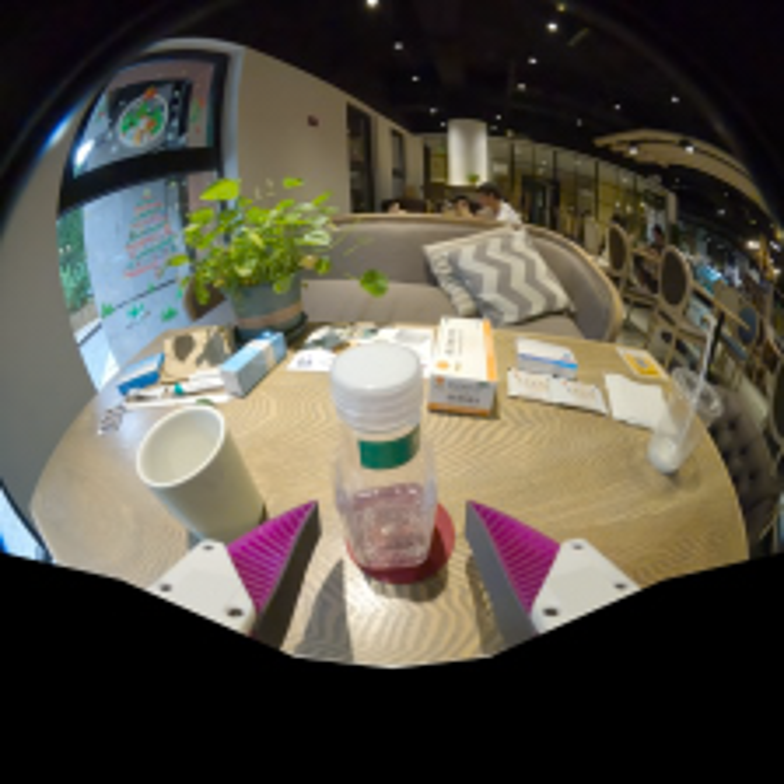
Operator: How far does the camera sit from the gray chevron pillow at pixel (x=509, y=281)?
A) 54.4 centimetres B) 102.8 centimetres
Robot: B
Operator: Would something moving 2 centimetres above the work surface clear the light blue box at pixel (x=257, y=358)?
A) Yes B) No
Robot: B
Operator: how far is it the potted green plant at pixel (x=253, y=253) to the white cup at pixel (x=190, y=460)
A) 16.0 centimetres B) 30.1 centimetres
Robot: B
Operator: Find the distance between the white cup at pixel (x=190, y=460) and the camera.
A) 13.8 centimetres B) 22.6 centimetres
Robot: B
